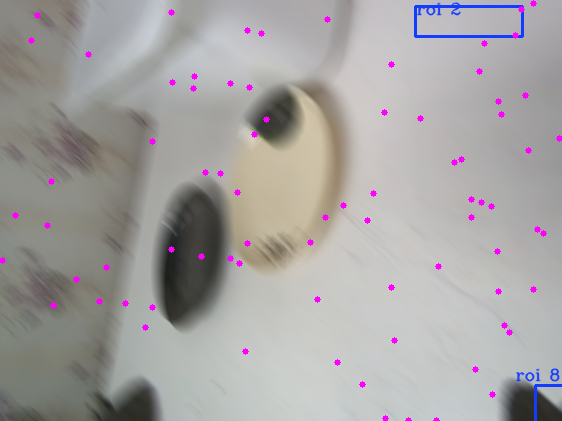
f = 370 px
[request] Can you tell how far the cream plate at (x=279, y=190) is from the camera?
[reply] 33.9 cm.
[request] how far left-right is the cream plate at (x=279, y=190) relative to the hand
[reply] 4.1 cm left.
